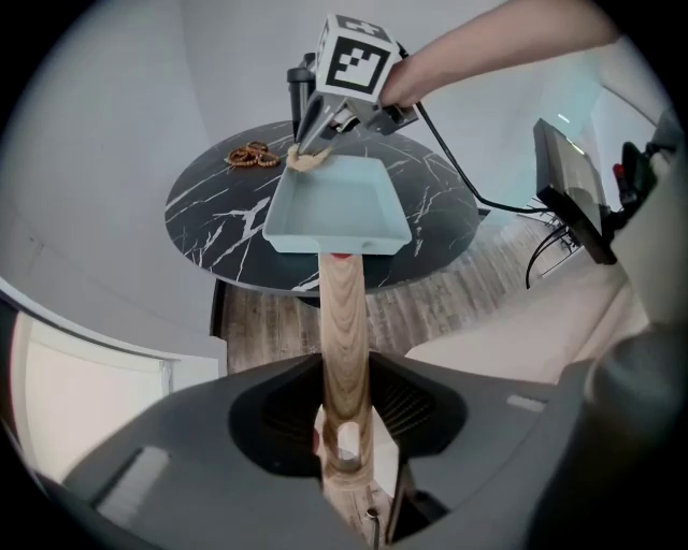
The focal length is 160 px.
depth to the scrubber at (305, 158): 21 centimeters
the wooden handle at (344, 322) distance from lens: 11 centimeters
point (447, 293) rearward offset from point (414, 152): 56 centimeters
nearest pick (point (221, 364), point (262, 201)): point (262, 201)
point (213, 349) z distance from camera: 64 centimeters
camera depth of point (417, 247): 21 centimeters
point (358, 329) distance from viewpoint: 11 centimeters
